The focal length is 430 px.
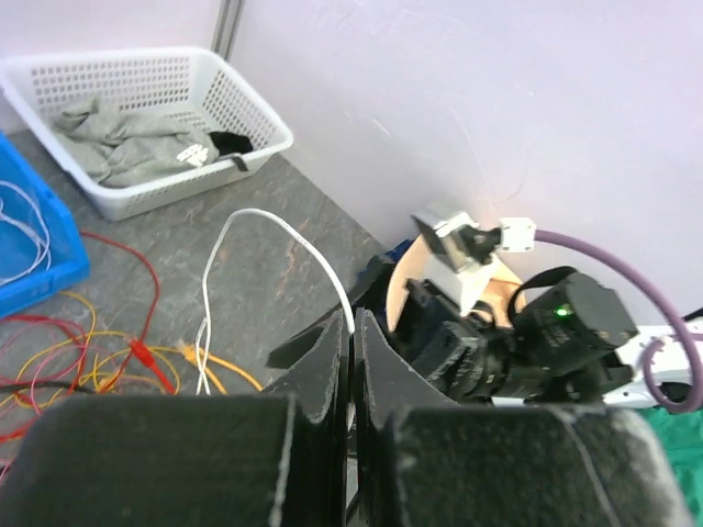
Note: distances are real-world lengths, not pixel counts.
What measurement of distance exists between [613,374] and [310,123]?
2.251 feet

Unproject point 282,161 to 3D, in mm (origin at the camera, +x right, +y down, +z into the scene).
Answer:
(-148, -204, 851)

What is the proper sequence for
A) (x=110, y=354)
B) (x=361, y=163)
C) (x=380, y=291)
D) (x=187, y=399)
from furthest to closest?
(x=361, y=163) → (x=110, y=354) → (x=380, y=291) → (x=187, y=399)

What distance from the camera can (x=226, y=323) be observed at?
1.981 feet

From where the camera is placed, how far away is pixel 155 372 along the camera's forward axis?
1.611 feet

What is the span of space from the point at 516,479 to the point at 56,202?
565 mm

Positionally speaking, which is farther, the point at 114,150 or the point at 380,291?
the point at 114,150

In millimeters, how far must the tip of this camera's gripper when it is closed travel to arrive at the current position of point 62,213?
458

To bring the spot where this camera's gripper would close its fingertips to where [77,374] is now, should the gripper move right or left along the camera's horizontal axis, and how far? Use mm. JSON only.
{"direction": "left", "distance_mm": 313}

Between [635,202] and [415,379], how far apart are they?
67.4cm

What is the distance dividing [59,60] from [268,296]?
0.448 m

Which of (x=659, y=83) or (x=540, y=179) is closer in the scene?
(x=659, y=83)

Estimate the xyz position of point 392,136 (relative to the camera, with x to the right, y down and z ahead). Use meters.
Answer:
(0.062, -0.229, 0.767)

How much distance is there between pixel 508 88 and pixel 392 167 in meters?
0.241

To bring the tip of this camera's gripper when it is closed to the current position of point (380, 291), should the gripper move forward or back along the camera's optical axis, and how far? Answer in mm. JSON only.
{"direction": "forward", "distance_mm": 191}

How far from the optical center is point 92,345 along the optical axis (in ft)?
1.664

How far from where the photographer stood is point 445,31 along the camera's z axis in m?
0.641

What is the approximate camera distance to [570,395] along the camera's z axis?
0.347 metres

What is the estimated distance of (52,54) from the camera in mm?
604

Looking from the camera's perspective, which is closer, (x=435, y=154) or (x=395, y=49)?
(x=395, y=49)

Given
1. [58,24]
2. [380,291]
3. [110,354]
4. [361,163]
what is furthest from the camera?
[361,163]

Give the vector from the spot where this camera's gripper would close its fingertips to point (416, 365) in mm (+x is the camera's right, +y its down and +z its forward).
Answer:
(37, 41, 108)

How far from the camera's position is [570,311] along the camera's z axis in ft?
0.910

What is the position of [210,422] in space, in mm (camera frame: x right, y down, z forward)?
(-11, 12, 32)

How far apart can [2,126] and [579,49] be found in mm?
822

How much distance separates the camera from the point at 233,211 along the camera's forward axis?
72.4cm

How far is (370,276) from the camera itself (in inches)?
13.40
